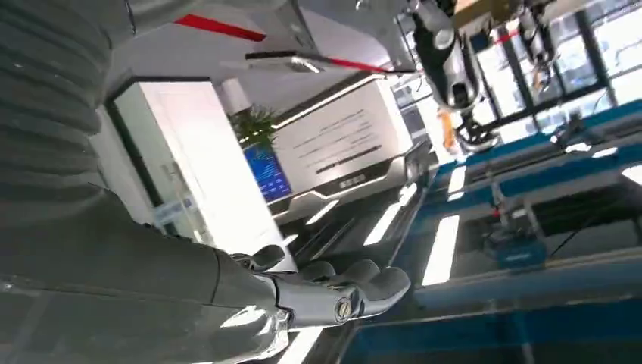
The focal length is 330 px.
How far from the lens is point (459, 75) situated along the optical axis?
1.672 metres

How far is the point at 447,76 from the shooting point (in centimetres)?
169.0

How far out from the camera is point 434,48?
166.3 centimetres
